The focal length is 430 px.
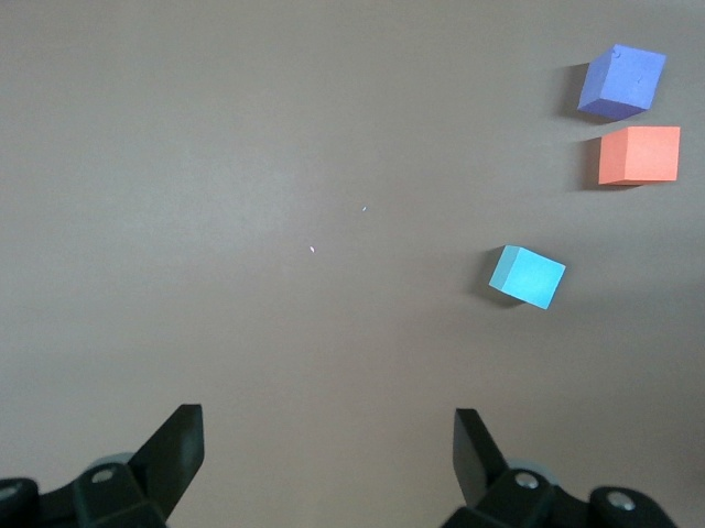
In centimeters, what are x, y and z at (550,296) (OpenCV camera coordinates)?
(23.9, 3.4, 52.3)

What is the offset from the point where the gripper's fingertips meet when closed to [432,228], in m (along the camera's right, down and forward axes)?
(0.114, -0.117, 0.414)

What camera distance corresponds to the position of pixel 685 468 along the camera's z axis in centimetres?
59.9

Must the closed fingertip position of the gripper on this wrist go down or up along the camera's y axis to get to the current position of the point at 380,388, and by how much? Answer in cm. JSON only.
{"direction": "down", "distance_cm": 10.8}

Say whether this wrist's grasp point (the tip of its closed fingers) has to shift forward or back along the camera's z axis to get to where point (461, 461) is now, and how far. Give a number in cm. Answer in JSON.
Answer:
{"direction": "back", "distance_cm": 2.5}

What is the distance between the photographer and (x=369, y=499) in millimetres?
623

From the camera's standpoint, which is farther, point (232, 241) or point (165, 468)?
point (232, 241)

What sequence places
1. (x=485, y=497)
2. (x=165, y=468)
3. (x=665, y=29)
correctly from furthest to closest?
(x=665, y=29)
(x=165, y=468)
(x=485, y=497)

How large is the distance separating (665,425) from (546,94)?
1.599 feet

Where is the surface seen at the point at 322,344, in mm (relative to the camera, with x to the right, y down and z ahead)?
(-47, 107, 600)

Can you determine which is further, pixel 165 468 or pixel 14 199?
pixel 14 199

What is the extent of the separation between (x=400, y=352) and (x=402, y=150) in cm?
27.7

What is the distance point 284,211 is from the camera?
1.910 ft

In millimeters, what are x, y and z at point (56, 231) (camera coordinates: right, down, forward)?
(-422, -53, 597)

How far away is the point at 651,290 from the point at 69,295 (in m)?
0.813

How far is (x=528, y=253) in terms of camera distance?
0.519 metres

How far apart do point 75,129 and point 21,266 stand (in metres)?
0.212

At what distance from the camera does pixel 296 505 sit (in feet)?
2.061

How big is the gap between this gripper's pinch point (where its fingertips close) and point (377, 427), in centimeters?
47.8

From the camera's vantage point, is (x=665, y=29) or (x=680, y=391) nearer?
(x=665, y=29)

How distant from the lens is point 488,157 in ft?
1.854

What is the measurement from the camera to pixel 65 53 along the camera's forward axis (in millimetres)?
571

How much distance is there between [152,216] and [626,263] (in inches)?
25.66

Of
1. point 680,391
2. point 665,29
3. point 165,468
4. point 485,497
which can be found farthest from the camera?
point 680,391

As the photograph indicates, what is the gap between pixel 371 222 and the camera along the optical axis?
580 mm

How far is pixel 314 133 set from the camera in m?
0.570

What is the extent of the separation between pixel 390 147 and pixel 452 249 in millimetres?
159
